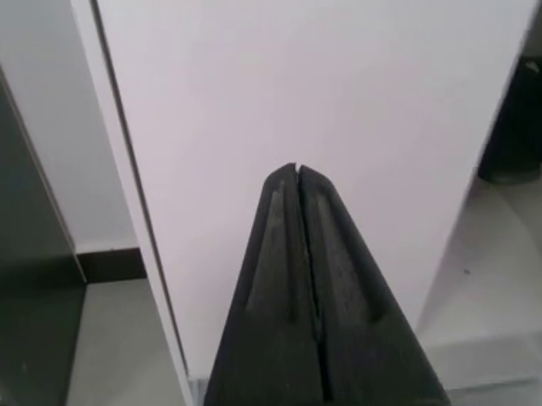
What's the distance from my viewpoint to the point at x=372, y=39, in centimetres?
28 cm
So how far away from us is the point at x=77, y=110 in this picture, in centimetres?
60 cm
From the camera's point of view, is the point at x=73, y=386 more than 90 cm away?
No
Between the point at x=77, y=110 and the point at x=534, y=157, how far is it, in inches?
21 in
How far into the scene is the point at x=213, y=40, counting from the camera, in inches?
11 in
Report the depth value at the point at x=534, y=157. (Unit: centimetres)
46 cm
